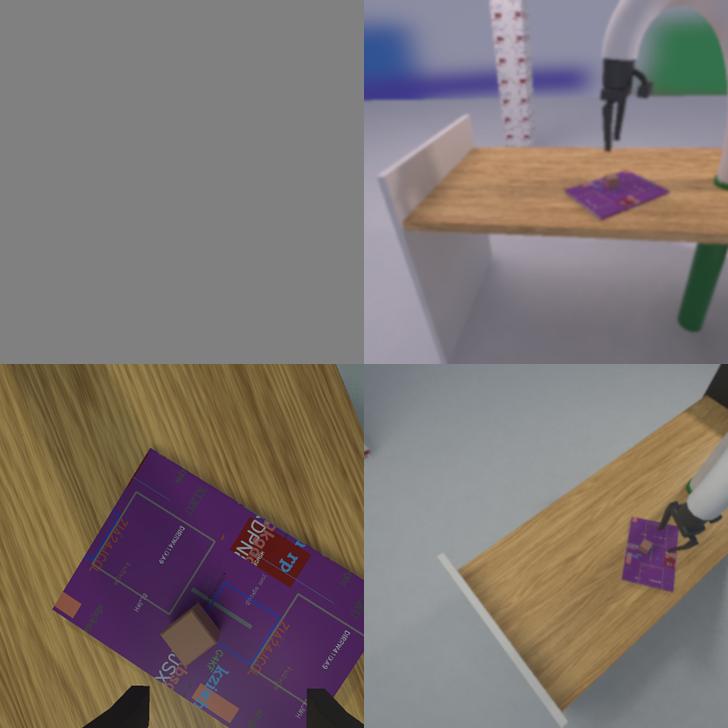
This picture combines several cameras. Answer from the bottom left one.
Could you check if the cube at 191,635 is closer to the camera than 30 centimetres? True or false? true
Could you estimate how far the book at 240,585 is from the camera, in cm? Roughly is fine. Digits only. 26
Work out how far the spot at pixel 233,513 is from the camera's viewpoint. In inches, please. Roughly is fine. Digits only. 10
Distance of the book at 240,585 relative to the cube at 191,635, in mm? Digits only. 58
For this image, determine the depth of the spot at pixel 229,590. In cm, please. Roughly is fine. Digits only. 26
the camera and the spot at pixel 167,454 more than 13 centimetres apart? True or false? true
